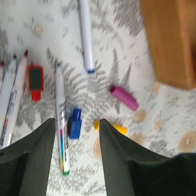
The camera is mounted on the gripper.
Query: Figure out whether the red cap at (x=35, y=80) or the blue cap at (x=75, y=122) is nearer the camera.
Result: the red cap
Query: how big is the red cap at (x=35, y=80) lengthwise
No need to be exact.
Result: 4 centimeters
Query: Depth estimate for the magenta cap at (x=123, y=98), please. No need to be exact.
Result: 20 centimeters
